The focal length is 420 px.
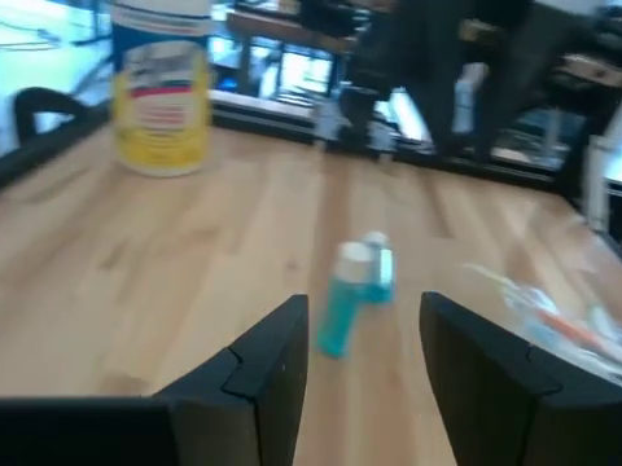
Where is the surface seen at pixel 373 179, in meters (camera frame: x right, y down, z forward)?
(0.091, -0.078, 0.607)

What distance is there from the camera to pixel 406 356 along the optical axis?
33.2 centimetres

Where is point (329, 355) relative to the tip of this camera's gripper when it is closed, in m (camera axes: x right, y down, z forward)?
(-0.001, 0.074, 0.212)

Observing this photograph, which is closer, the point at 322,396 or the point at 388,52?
the point at 388,52

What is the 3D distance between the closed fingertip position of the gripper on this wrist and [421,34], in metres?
0.148

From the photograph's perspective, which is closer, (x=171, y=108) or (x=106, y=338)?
(x=106, y=338)

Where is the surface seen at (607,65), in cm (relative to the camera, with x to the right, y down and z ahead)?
(15.2, -8.6, 20.7)

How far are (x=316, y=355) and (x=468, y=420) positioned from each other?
9.86 inches

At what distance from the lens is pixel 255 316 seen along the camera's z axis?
1.127 ft

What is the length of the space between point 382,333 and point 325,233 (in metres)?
0.149

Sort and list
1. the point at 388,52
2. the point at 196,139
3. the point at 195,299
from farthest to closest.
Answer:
the point at 196,139, the point at 195,299, the point at 388,52

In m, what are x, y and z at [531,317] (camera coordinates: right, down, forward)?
(0.216, 0.083, 0.397)

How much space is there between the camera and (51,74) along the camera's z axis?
10.815 ft

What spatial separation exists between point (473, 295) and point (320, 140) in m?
0.361

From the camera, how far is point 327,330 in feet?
1.038

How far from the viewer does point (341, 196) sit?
0.543 m

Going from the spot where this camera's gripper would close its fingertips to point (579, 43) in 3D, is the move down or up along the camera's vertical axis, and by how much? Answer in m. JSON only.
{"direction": "up", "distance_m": 0.116}

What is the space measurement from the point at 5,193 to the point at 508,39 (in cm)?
46.3

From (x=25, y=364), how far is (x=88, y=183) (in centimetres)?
24.4

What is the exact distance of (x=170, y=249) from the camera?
396mm

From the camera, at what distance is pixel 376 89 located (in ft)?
2.074

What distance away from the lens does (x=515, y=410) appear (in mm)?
62

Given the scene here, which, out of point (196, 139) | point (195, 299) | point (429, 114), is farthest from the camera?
point (196, 139)

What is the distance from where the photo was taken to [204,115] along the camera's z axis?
492mm

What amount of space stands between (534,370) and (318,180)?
517mm

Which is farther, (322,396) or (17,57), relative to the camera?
(17,57)

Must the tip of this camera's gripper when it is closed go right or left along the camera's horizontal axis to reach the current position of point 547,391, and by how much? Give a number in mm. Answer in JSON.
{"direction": "right", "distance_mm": 18}
